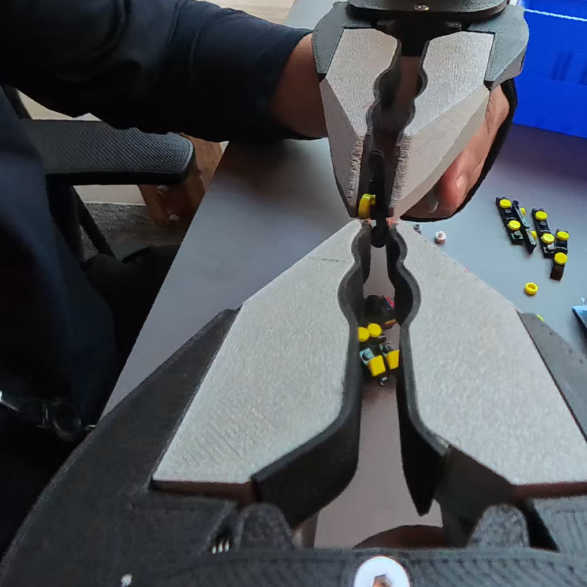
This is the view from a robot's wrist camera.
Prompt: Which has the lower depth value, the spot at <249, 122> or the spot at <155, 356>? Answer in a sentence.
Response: The spot at <155, 356> is closer.

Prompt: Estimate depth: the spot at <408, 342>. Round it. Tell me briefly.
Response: Looks like 3 in.

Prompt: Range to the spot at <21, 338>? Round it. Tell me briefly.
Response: 13 in, roughly.

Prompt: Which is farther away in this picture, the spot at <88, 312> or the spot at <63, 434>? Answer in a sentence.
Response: The spot at <88, 312>, it's more distant.

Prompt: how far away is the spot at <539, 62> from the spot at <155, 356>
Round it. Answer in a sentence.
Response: It's about 14 in.

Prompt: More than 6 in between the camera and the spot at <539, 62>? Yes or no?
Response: Yes

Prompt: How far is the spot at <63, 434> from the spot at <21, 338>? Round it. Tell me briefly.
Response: Somewhere around 3 in.

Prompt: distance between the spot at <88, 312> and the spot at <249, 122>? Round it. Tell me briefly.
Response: Approximately 7 in.

